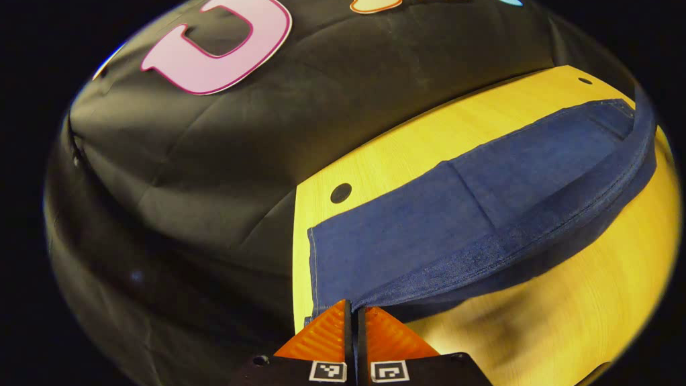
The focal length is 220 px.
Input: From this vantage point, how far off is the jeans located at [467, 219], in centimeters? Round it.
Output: Estimated at 25 cm.
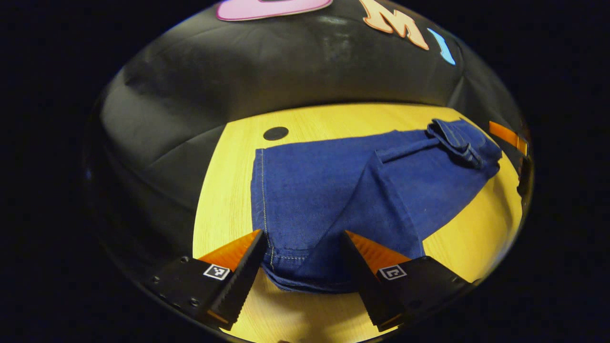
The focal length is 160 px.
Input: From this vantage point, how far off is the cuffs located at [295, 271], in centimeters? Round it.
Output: Estimated at 13 cm.
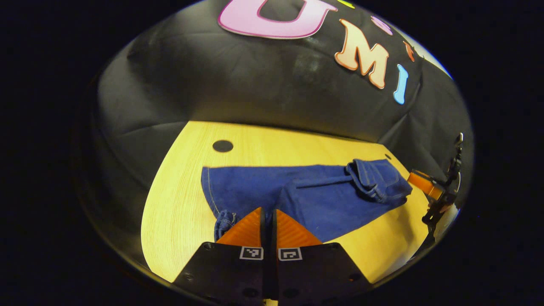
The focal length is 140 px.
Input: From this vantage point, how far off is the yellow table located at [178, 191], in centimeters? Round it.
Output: Estimated at 21 cm.
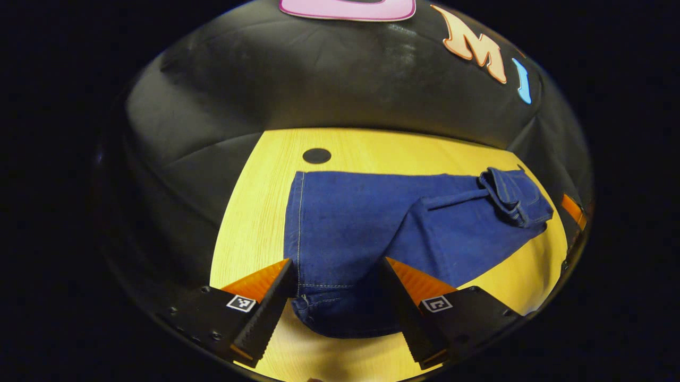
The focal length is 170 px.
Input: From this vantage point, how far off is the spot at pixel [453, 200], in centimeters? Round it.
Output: Estimated at 24 cm.
